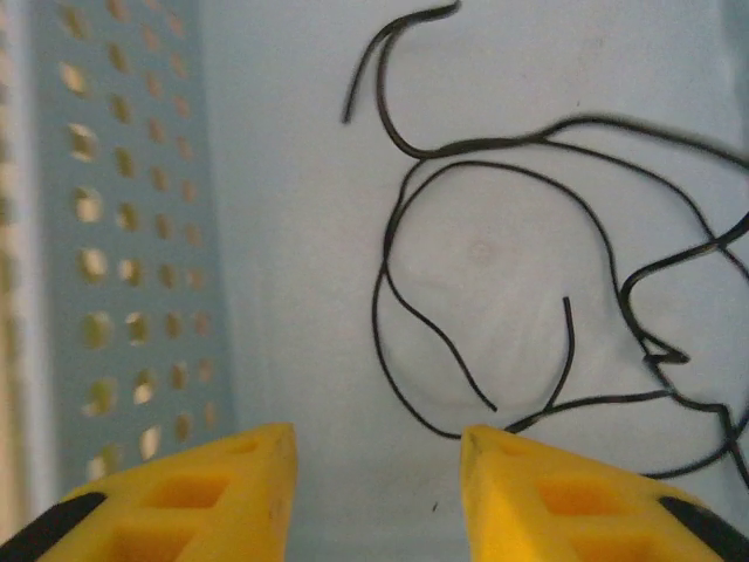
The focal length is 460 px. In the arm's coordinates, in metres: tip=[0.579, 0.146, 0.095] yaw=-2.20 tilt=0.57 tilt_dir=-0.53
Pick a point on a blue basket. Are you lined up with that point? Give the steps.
Blue basket: pixel (129, 234)
Going straight down, the gripper lands at: (389, 395)
Error right in the image ≈ -0.067 m
Error up in the image ≈ 0.048 m
Image right, in the arm's axes = (cos(yaw), sin(yaw)) = (cos(-2.20), sin(-2.20)) = (-0.589, -0.808)
Image up, in the arm's axes = (-sin(yaw), cos(yaw)) = (0.808, -0.589)
Move = error right × image right + error up × image up = -0.067 × (-0.589, -0.808) + 0.048 × (0.808, -0.589) = (0.078, 0.026) m
Target = tip + move = (0.579, 0.146) + (0.078, 0.026) = (0.657, 0.172) m
Distance to move = √(0.078² + 0.026²) = 0.082 m
Lined up (within 0.02 m)? 0.082 ≥ 0.02, so no
